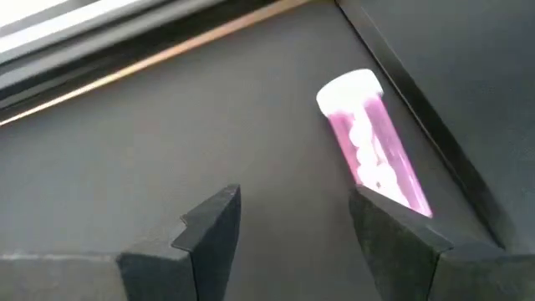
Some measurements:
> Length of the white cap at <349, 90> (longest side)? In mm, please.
29
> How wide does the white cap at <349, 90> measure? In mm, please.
15
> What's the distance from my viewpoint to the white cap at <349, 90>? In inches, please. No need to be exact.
5
